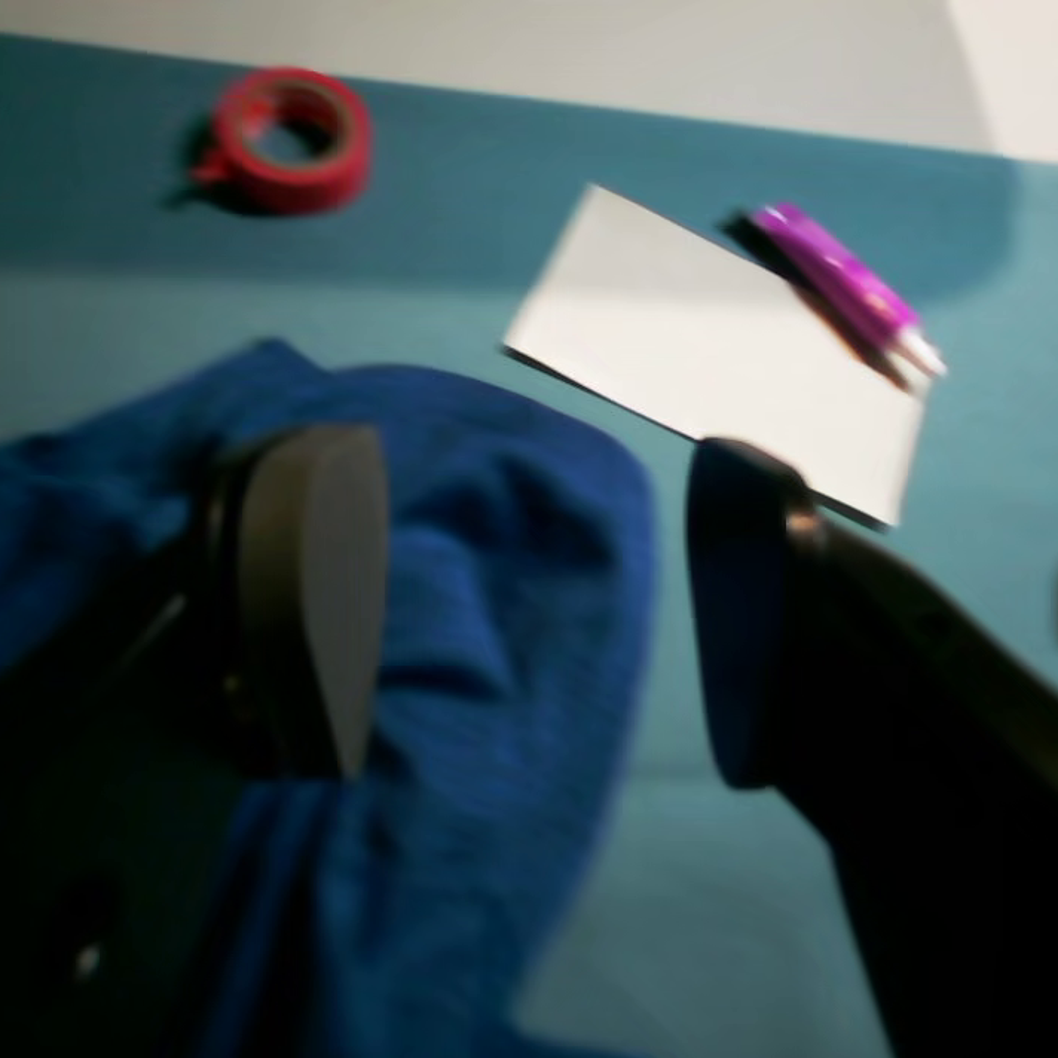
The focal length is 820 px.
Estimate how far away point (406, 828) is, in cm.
20.2
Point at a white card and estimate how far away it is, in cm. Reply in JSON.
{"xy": [714, 373], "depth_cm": 26.2}
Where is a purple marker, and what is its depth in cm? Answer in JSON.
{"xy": [840, 287], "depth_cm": 27.3}
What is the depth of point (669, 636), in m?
0.231
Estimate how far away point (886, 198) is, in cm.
30.1
